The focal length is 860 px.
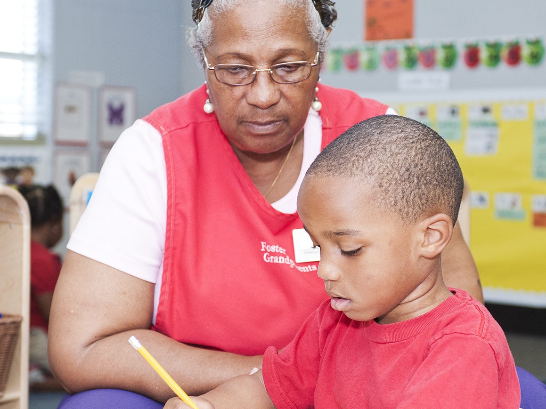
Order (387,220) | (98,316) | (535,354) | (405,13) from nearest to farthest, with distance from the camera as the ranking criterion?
(387,220)
(98,316)
(535,354)
(405,13)

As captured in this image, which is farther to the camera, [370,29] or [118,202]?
[370,29]

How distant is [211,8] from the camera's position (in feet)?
4.89

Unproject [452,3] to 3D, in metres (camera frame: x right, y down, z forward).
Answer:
(1.19, -1.34, 5.67)

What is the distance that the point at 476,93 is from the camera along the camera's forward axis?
5.56 metres

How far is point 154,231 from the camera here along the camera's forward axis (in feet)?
4.94

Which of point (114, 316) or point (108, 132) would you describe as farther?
point (108, 132)

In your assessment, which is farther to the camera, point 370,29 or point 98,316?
point 370,29

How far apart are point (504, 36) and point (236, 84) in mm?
4341

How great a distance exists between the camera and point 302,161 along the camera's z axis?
164 centimetres

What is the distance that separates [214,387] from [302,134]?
54cm

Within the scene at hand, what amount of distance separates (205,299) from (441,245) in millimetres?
549

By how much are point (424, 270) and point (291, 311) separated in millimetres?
484

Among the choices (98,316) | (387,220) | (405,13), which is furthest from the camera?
(405,13)

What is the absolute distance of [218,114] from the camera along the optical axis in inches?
60.1

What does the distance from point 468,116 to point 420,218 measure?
4.69 m

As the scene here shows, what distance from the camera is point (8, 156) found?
612 centimetres

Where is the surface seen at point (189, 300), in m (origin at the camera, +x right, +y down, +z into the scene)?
(-0.14, 0.17, 1.50)

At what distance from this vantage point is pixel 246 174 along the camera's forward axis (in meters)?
1.58

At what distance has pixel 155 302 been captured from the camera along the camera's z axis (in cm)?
154

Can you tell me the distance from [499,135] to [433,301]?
15.0 feet

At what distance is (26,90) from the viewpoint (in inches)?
249

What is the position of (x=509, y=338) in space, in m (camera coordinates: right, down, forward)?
(1.54, 0.87, 5.56)
